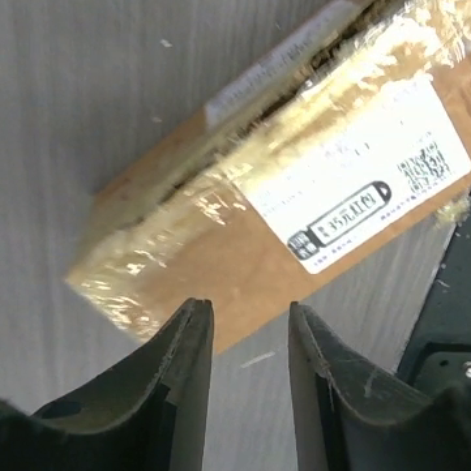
If this photo were printed and then turned round through a full circle, which side would the QR code be on, right or left?

Right.

If the camera swivels sideways, in which direction, left or right, does the QR code get centred before it is lost?

Right.

